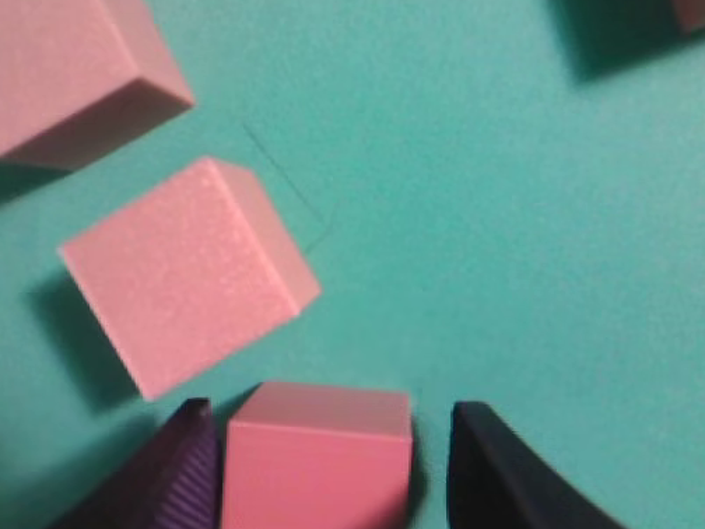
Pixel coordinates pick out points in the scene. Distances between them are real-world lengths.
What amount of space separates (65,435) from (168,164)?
0.200 ft

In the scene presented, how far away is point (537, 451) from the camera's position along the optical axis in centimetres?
14.0

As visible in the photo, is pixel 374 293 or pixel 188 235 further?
pixel 374 293

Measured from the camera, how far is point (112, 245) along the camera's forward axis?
0.112 meters

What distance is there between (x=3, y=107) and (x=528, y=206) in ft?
0.314

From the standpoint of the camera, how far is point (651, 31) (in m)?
0.130

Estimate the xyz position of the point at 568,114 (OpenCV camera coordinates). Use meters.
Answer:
(0.042, -0.029, 0.133)

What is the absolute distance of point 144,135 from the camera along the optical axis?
139 mm

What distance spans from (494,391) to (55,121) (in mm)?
95

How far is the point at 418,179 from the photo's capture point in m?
0.136

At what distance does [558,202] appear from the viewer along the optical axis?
0.135m

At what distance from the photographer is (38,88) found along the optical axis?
11.1cm

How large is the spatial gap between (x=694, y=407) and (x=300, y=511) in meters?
0.080

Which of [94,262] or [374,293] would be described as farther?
[374,293]

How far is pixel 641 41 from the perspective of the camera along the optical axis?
13.0 centimetres

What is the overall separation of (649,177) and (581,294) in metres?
0.026

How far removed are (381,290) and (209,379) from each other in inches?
1.57

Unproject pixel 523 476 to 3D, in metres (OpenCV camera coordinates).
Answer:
(0.022, 0.028, 0.092)

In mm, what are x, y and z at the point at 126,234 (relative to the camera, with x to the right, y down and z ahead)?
(-37, -5, 111)

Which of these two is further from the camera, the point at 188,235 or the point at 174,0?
the point at 174,0

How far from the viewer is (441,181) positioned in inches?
5.33
